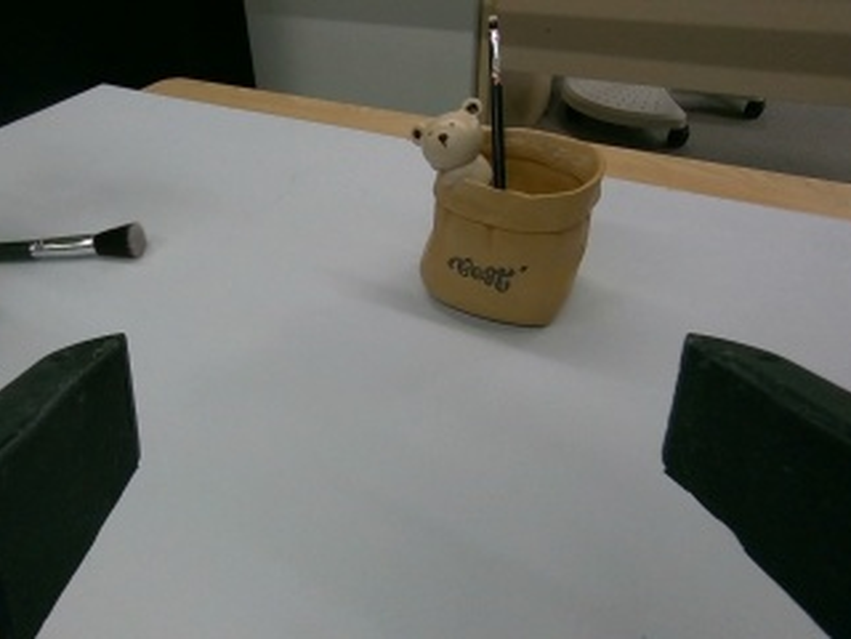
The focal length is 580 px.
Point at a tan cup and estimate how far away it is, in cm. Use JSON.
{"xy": [503, 256], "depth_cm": 26.9}
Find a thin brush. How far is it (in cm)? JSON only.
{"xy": [118, 243], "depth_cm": 37.1}
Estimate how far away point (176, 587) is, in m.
0.207
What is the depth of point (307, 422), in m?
0.261
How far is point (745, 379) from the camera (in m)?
0.077
